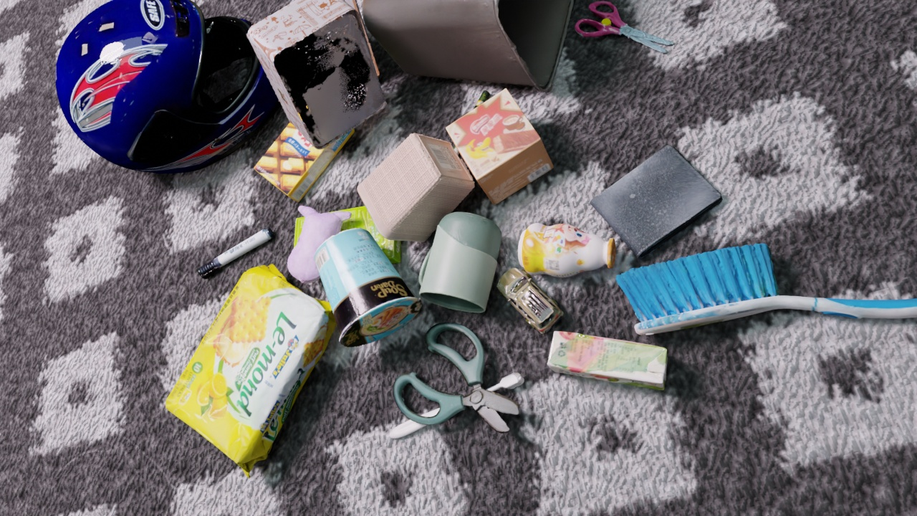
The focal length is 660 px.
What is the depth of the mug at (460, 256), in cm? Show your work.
Edges: (474, 213), (447, 308)
Real size across the view ≈ 12.1 cm
Size in the image = √((474 − 447)² + (308 − 213)²) = 99 px
Depth = focal length × real size / size in the image = 660 × 12.1 / 99 = 80.7 cm
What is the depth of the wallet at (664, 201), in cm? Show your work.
Edges: (616, 233), (699, 172)
Real size across the view ≈ 12.2 cm
Size in the image = √((699 − 616)² + (233 − 172)²) = 103 px
Depth = focal length × real size / size in the image = 660 × 12.2 / 103 = 78.2 cm
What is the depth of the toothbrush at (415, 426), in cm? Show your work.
Edges: (388, 436), (522, 376)
Real size across the view ≈ 17.5 cm
Size in the image = √((522 − 388)² + (436 − 376)²) = 147 px
Depth = focal length × real size / size in the image = 660 × 17.5 / 147 = 78.6 cm
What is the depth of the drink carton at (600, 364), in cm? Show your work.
Edges: (549, 349), (666, 368)
Real size across the view ≈ 13.0 cm
Size in the image = √((666 − 549)² + (368 − 349)²) = 119 px
Depth = focal length × real size / size in the image = 660 × 13.0 / 119 = 72.1 cm
